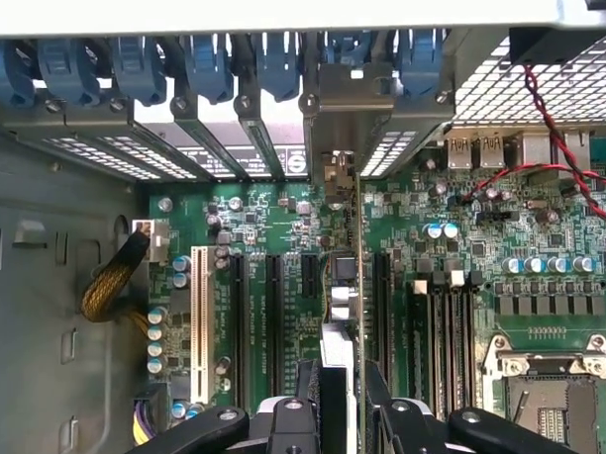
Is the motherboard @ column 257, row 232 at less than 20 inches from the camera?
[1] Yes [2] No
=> 1
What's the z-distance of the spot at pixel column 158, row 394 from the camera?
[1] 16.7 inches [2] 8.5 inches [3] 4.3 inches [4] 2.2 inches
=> 2
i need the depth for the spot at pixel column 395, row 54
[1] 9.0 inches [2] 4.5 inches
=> 2
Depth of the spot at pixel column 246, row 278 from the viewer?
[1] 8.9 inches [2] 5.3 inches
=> 1
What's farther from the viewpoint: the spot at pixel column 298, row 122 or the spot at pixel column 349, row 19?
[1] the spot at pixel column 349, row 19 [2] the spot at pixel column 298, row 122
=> 2
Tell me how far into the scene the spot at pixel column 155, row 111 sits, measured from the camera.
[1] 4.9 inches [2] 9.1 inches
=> 1
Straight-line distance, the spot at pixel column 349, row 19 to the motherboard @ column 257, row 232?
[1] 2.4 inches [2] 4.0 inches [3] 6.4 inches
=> 3
